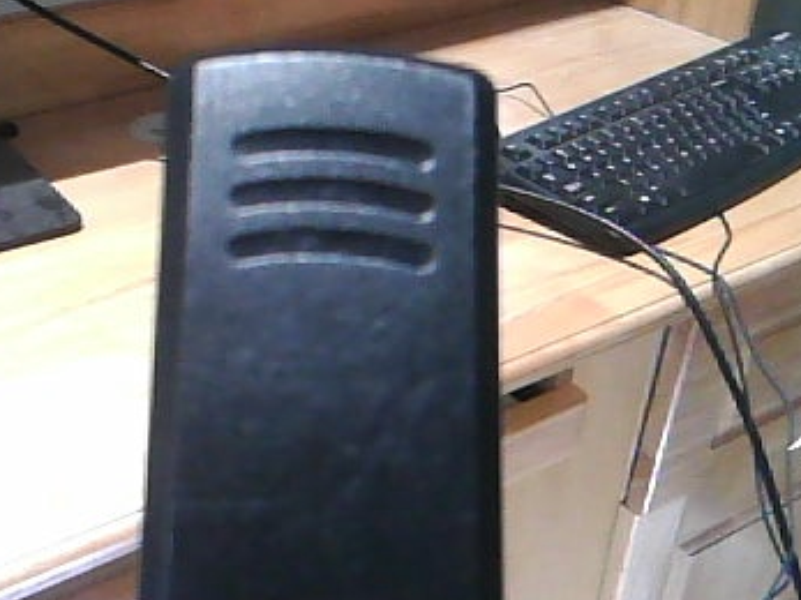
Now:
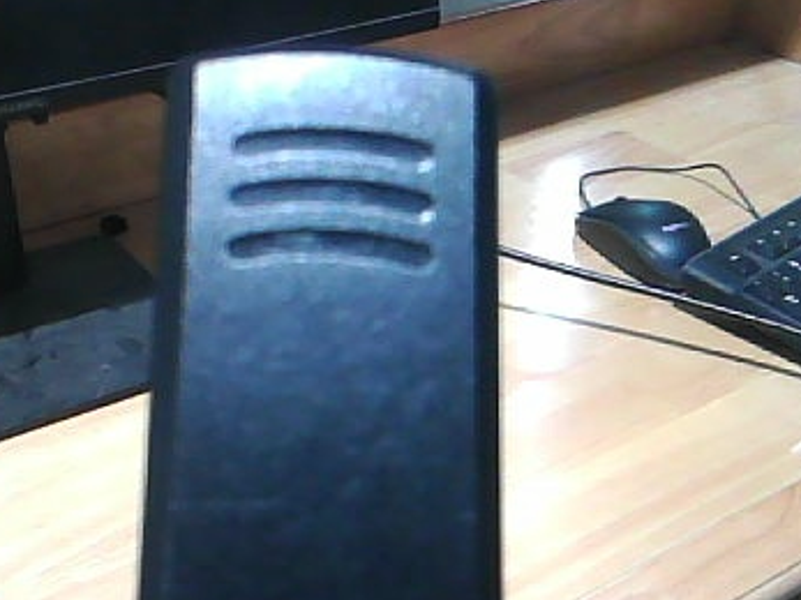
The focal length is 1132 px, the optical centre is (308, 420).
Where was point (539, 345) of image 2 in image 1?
hidden
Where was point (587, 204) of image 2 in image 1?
hidden
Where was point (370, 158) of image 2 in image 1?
moved
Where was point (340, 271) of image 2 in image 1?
moved
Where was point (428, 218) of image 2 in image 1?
moved
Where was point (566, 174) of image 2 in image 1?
hidden
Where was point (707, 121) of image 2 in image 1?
[540, 54]
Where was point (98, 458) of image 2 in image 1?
out of view
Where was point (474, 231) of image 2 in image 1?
moved
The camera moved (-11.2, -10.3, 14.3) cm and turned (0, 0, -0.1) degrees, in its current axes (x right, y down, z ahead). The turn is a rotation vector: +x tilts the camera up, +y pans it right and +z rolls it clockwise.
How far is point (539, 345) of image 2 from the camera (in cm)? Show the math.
In image 1: hidden, so can't triangulate
Estimated depth ~ 68.9 cm
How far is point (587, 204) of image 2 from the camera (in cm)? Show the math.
In image 1: hidden, so can't triangulate
Estimated depth ~ 83.5 cm
